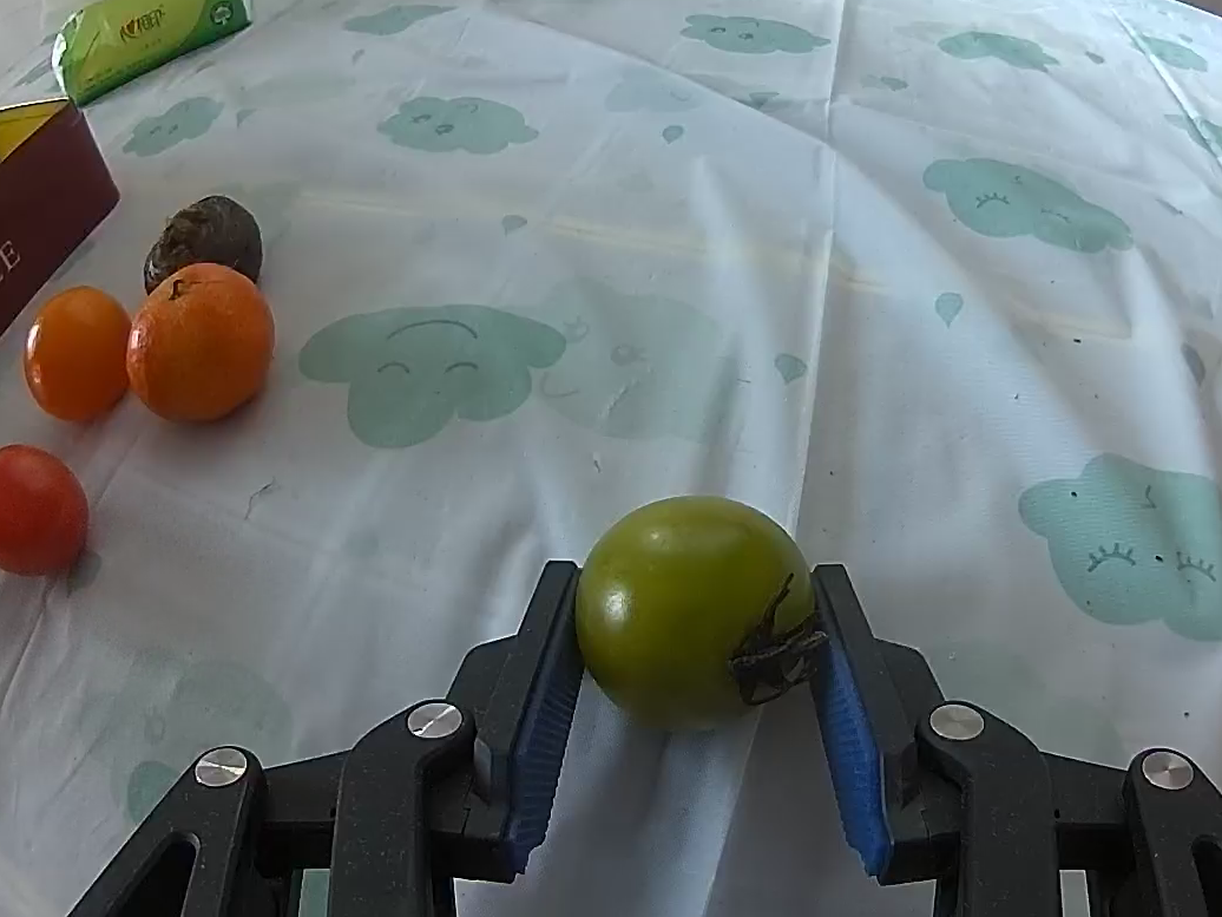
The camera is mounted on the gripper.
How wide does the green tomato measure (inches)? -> 1.4 inches
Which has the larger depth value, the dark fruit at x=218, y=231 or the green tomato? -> the dark fruit
